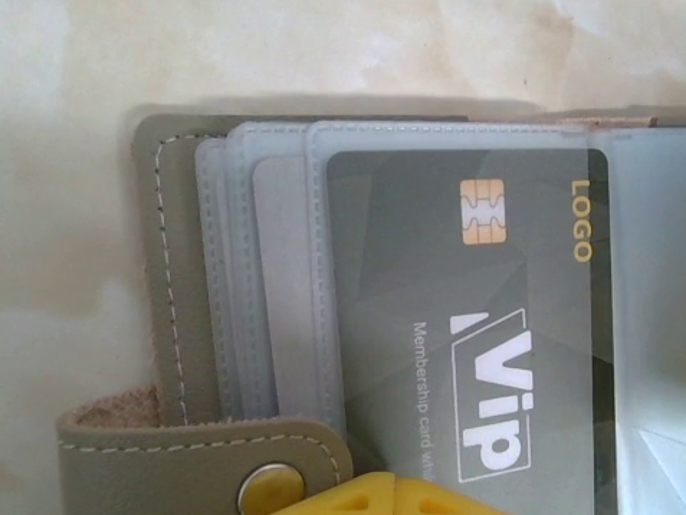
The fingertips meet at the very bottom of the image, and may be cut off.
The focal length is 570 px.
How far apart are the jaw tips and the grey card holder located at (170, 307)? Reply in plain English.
Close to 4.9 centimetres.
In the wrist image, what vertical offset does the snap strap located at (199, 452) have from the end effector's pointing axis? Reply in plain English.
Estimate: 2.0 centimetres up.
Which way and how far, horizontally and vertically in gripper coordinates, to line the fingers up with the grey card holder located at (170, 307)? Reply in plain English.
You'd move 3.6 centimetres to the left and 3.1 centimetres up.
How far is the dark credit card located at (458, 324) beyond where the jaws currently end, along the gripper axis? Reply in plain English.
Roughly 1.5 centimetres ahead of the tips.
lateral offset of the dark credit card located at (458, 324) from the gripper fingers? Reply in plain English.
I'd say 1.1 centimetres to the right.
